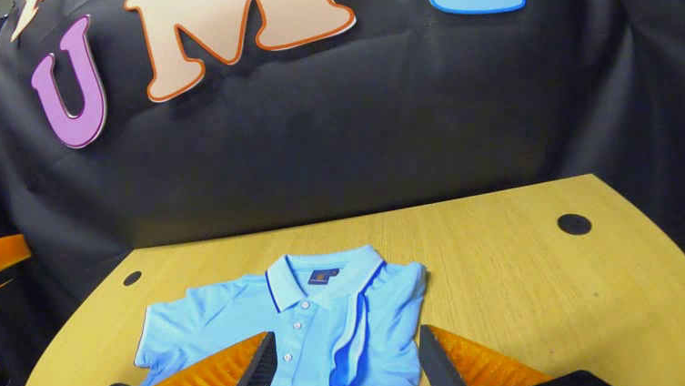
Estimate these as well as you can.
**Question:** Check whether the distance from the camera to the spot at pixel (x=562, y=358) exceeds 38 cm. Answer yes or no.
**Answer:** No.

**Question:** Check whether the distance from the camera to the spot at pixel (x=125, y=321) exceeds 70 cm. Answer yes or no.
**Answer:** No.

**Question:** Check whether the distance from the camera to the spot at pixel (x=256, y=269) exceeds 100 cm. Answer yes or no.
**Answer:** No.

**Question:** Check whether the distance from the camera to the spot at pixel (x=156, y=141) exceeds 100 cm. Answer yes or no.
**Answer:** No.

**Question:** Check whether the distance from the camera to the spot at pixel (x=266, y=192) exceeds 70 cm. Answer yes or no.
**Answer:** No.

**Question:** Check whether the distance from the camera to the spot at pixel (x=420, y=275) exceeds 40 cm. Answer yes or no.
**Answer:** No.

